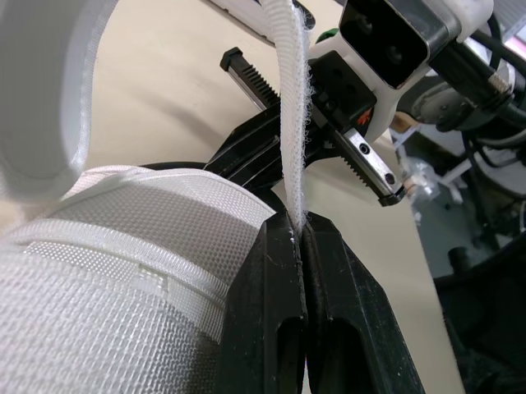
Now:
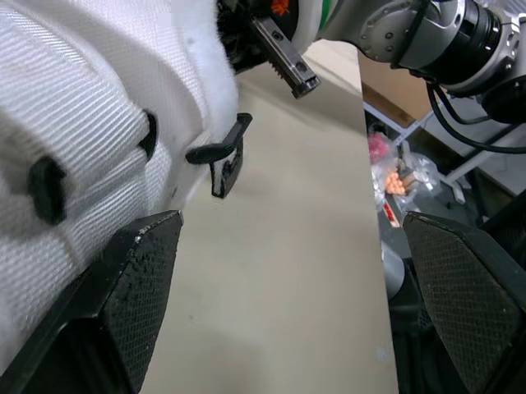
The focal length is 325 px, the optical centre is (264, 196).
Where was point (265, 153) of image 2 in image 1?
hidden
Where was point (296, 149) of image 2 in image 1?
[359, 230]
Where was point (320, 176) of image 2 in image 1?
[386, 255]
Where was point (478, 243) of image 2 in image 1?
on the gripper
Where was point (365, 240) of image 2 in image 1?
[437, 322]
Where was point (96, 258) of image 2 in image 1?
on the gripper
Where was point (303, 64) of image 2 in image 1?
[392, 176]
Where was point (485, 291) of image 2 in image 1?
on the gripper
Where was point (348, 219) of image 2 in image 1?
[418, 301]
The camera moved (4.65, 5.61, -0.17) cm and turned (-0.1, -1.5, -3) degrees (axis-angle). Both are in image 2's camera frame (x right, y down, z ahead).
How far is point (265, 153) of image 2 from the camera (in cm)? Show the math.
Match in image 1: hidden, so can't triangulate
Depth ~ 19.6 cm
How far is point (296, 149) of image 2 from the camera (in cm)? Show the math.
Match in image 1: (359, 230)
Lens distortion: small
Corrected for the turn = (359, 230) rotated by (0.1, 1.5, 3) degrees = (366, 235)
Disparity in y = 235 - 149 = 86 px
Pixels from centre = 235 - 196 = 39 px
Depth = (focal length * move down - pixels from centre * move ahead) / disparity = (325 * 5.61 - 39 * (-0.17)) / 86 = (1823.25 - (-6.63)) / 86 = 1829.88 / 86 = 21.3 cm
